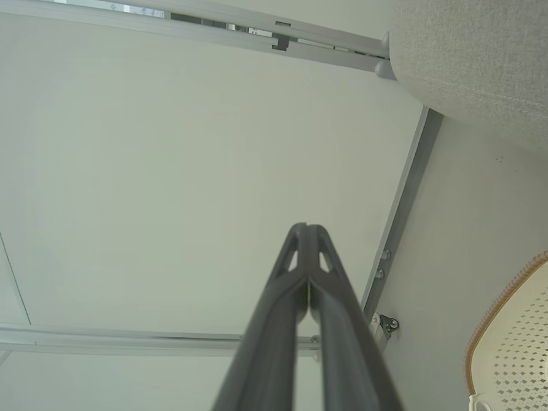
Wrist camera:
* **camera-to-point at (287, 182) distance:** 878 mm.
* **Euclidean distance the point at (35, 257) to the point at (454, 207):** 1227 mm.
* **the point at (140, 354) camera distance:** 993 mm.
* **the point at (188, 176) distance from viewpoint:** 863 mm.
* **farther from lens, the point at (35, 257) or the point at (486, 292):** The point at (35, 257).
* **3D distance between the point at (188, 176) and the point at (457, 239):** 729 mm.
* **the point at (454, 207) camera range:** 733 mm.
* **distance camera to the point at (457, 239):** 709 mm.
